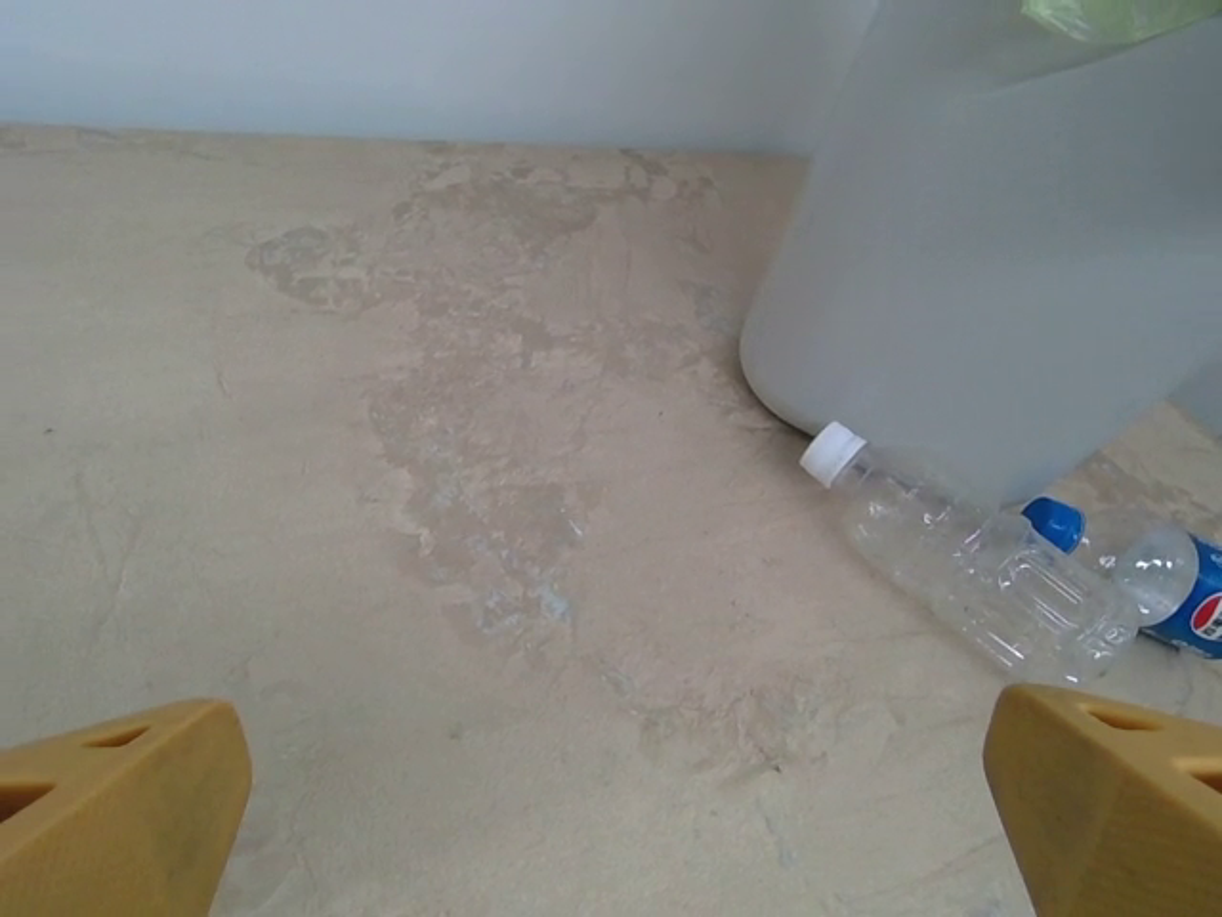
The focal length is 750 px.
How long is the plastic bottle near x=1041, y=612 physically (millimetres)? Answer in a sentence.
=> The object referred to as the plastic bottle near x=1041, y=612 is roughly 169 millimetres long.
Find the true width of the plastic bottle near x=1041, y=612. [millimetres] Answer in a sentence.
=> The real-world width of the plastic bottle near x=1041, y=612 is close to 57 millimetres.
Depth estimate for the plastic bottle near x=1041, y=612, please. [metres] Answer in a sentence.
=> The distance from the camera to the plastic bottle near x=1041, y=612 is 0.348 metres.
